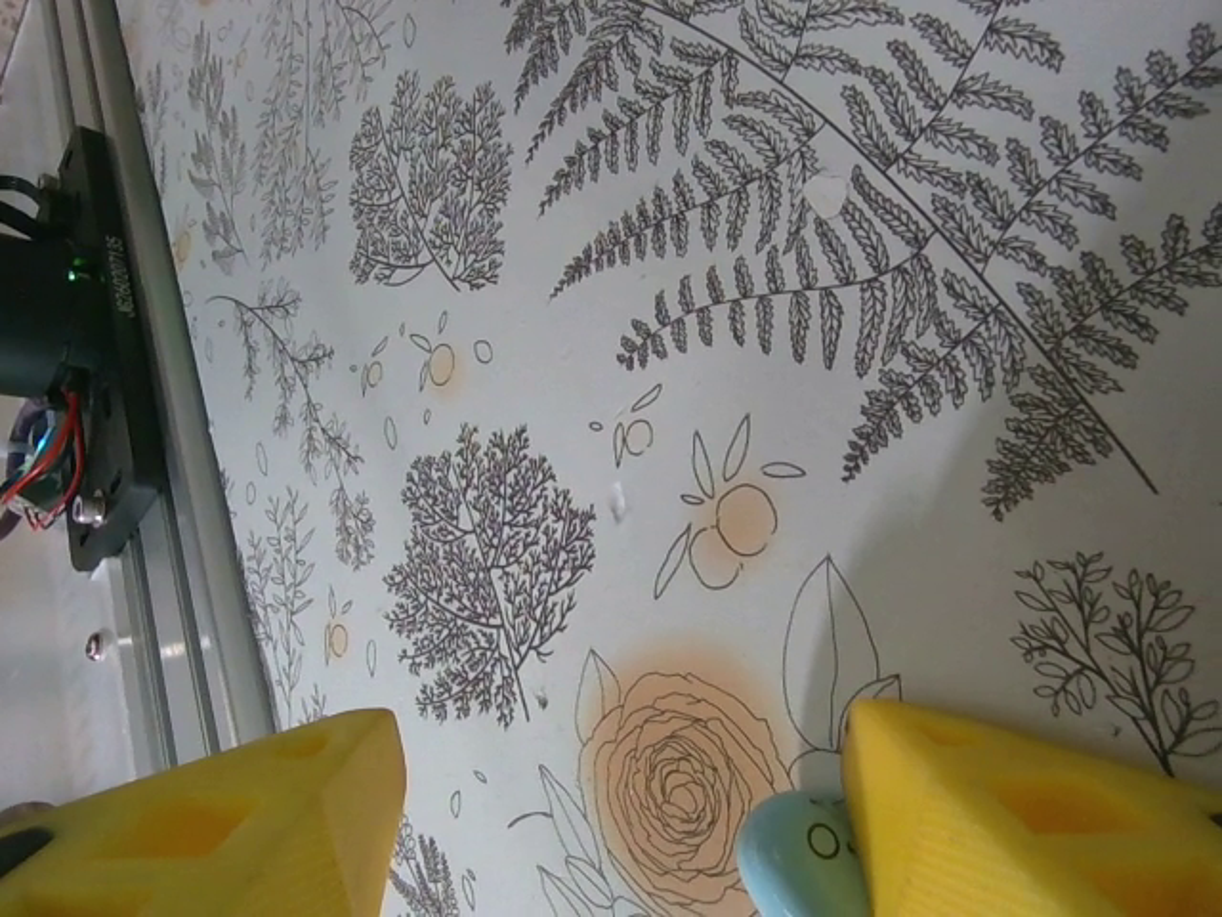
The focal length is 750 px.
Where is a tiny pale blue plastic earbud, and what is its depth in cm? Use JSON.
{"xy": [800, 854], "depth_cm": 9.3}
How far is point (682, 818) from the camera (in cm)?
11.4
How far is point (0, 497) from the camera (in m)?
0.286
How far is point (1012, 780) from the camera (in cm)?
7.1
